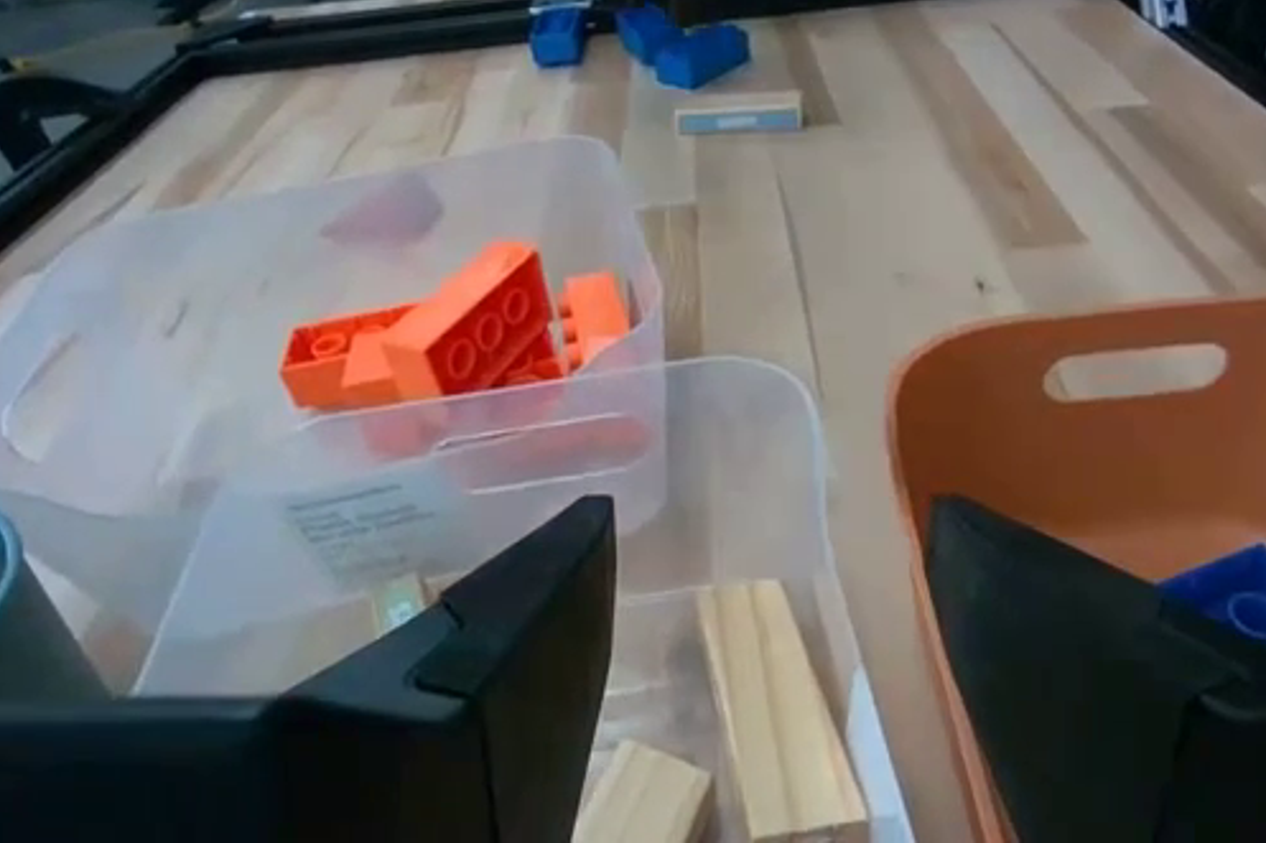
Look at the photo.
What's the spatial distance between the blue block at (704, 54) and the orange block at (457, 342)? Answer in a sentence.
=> A straight line from the blue block at (704, 54) to the orange block at (457, 342) would be 367 millimetres long.
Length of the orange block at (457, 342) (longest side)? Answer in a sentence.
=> In the real world, the longest dimension of the orange block at (457, 342) is about 66 millimetres.
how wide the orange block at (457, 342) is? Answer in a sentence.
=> A grasp on the orange block at (457, 342) requires a jaw opening of about 35 millimetres.
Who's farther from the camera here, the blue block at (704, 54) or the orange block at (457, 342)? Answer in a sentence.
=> Of the blue block at (704, 54) and the orange block at (457, 342), the one farther from the camera is the blue block.
